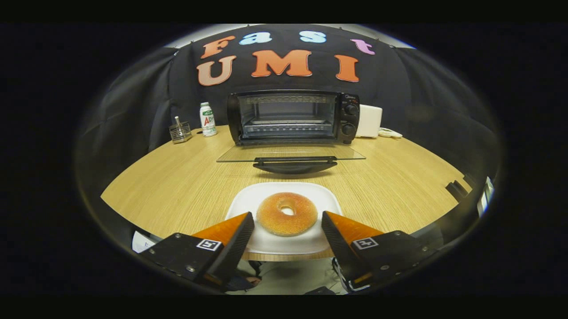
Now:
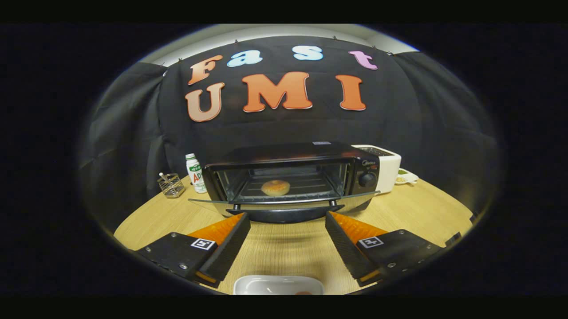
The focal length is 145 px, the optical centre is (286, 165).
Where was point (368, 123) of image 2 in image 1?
[361, 92]
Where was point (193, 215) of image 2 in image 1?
[203, 153]
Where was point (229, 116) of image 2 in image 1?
[237, 80]
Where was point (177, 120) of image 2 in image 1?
[185, 87]
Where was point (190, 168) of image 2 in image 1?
[203, 113]
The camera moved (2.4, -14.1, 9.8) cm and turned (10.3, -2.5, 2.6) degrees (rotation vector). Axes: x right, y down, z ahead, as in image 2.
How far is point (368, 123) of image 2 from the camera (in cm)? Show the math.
In image 1: (361, 92)
Lens distortion: too large to triangulate
Depth by eye ≈ 69.5 cm
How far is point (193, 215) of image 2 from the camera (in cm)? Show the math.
In image 1: (203, 153)
Lens distortion: too large to triangulate
Depth by eye ≈ 37.0 cm
